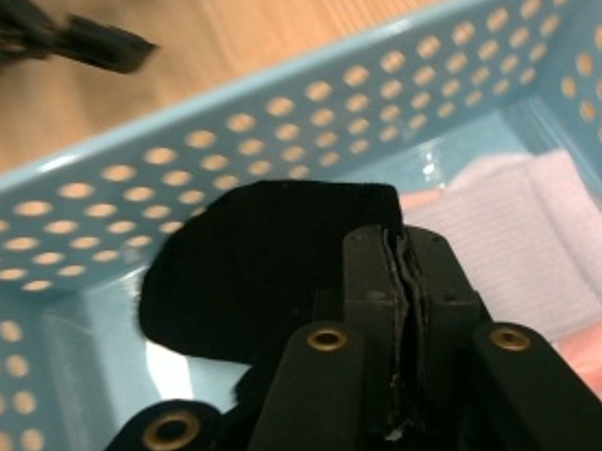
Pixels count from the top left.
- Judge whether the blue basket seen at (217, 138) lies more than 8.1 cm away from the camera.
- Yep
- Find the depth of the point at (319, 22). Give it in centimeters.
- 27.5 cm
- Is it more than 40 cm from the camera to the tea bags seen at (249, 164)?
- This photo doesn't show any tea bags.
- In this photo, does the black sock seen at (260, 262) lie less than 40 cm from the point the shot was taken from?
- Yep
